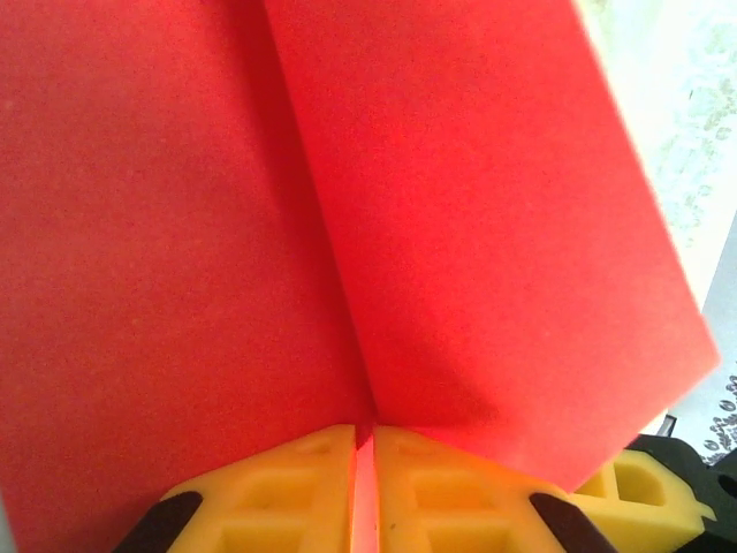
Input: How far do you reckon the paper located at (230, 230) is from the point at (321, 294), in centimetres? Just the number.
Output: 2
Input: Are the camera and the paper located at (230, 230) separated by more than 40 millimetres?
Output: yes
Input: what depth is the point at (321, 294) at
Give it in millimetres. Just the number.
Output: 77
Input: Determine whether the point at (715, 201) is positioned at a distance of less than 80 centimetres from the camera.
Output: yes
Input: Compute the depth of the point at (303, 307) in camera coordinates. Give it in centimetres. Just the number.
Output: 7
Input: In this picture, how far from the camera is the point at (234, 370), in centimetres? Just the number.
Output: 7
